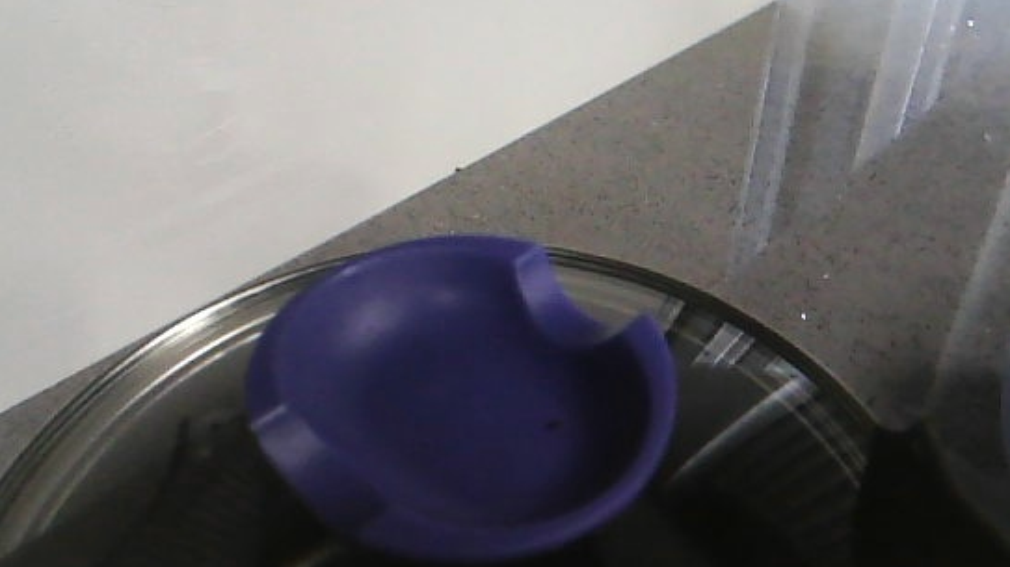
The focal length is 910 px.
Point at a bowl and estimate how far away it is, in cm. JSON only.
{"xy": [458, 419], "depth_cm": 13.8}
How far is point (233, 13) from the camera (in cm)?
37.2
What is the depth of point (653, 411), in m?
0.127
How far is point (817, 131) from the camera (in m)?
0.566
